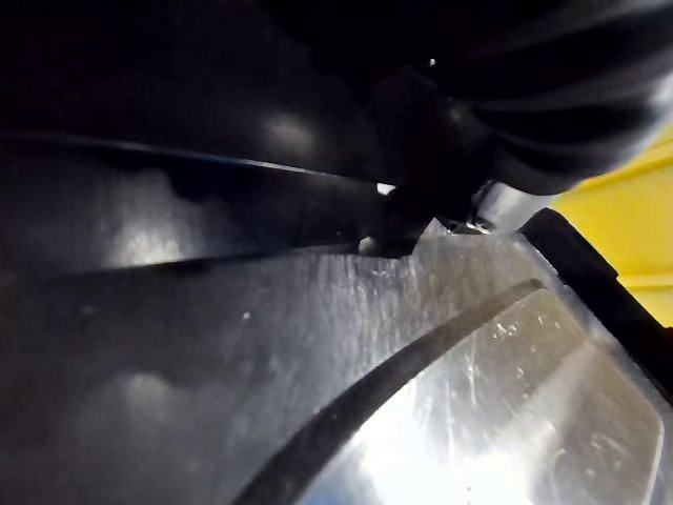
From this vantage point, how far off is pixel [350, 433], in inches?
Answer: Somewhere near 2.7 in.
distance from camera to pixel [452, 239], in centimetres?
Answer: About 11.0 cm.
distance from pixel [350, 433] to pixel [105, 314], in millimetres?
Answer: Roughly 50 mm in a straight line.
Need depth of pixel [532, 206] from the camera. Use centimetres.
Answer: Around 6.8 cm.
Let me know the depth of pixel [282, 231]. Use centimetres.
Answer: About 7.3 cm from the camera.
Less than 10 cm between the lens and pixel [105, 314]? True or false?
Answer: true
